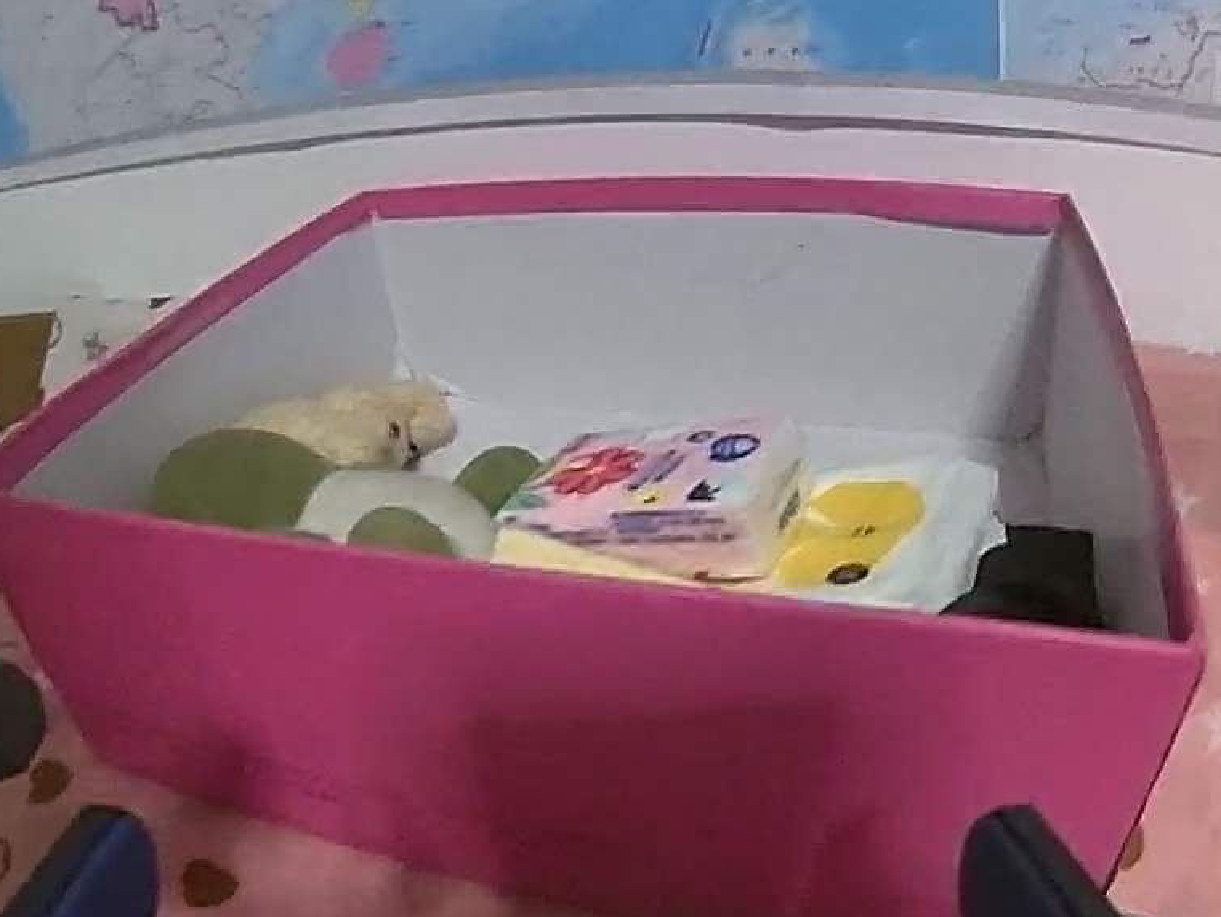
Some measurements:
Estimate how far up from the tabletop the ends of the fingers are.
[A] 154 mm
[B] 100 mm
[B]
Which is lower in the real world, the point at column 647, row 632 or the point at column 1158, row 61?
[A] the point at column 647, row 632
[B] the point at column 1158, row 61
[A]
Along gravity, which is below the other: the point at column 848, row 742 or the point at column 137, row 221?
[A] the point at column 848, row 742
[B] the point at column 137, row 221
[A]
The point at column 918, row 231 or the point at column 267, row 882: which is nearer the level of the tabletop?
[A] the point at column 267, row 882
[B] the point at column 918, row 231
[A]
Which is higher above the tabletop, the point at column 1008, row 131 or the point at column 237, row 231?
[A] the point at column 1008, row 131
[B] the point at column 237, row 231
[A]
